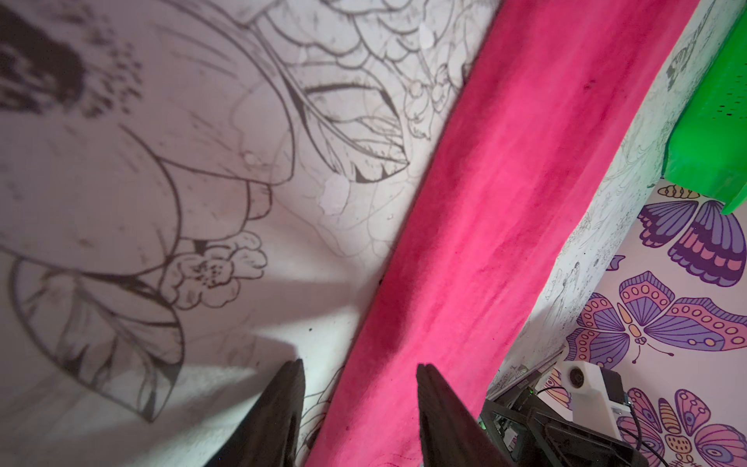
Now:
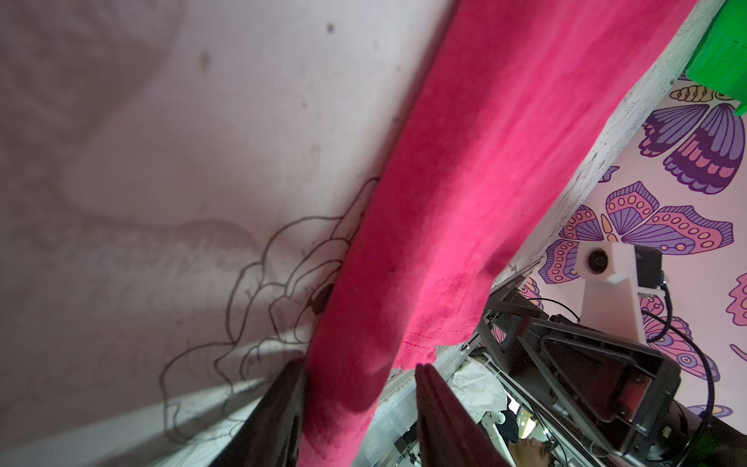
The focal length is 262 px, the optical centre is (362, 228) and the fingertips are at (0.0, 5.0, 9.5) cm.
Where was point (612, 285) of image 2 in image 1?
[590, 397]
